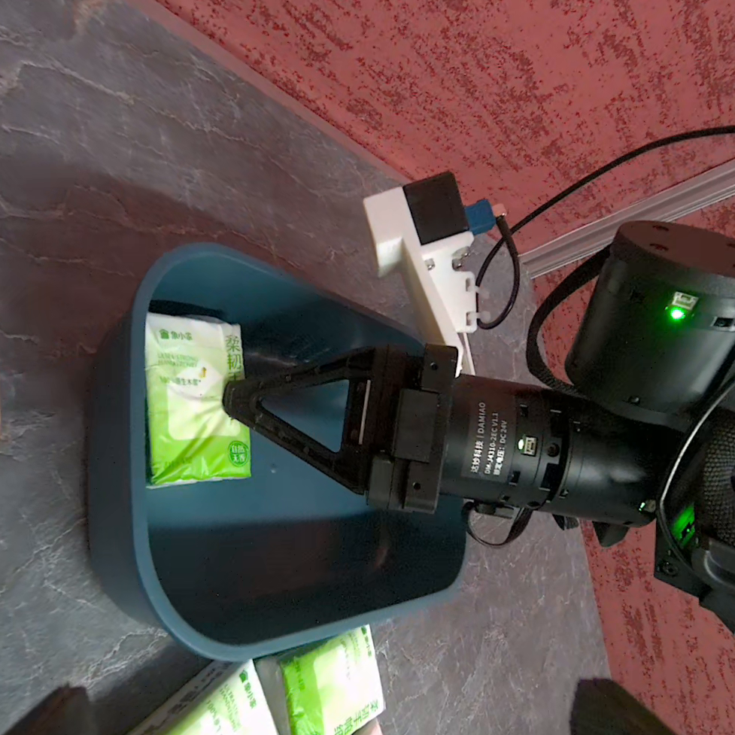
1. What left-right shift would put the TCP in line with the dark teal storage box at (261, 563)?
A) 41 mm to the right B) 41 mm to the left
B) 41 mm to the left
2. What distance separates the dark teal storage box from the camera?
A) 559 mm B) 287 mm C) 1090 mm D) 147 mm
B) 287 mm
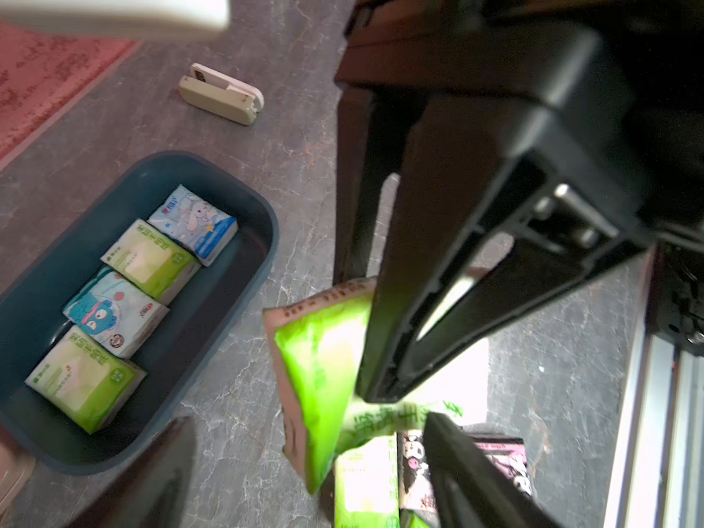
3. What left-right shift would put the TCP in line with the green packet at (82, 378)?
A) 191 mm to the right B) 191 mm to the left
B) 191 mm to the left
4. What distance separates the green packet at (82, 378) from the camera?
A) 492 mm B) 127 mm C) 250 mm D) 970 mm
C) 250 mm
